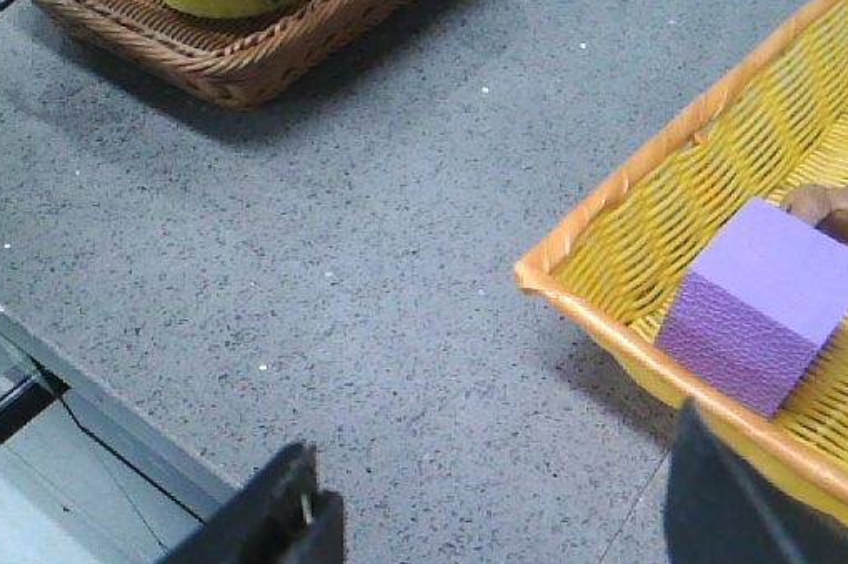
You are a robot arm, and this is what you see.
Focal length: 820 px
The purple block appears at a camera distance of 33 centimetres.
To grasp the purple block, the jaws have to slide right.
